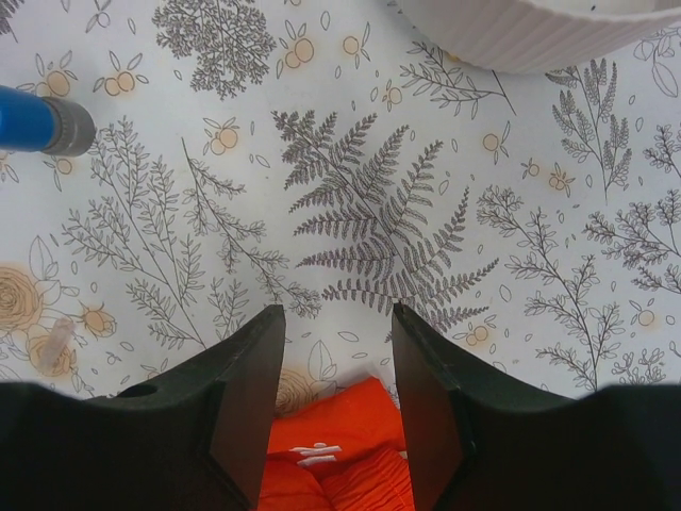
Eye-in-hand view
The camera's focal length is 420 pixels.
The 3D distance between the folded orange cloth at 341,452 and the point at 230,476 comes to 7.2 in.
The small blue cylinder at 42,121 lies at a distance from the point at 110,17 of about 2.7 in.
Measured point to point, the point at 227,22 and the point at 416,325 are 7.3 in apart.
The segment joining the point at 68,54 and the point at 117,332 has a length of 6.1 in.
